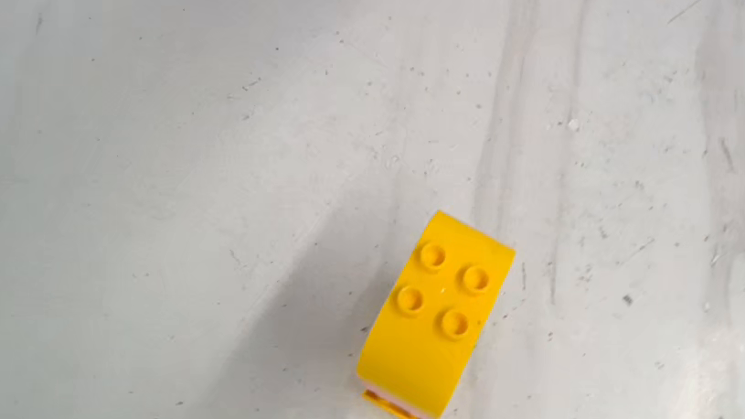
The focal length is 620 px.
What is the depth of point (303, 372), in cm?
27.8
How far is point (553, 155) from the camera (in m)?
0.334
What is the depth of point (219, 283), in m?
0.286
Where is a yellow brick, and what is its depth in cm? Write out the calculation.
Pixel: (439, 303)
Endpoints: (388, 411), (474, 229)
Apparent size = sqrt((474 - 388)^2 + (411 - 229)^2) = 201 px
Real size ≈ 6.3 cm
Distance = focal length * real size / apparent size = 620 * 6.3 / 201 = 19.4 cm
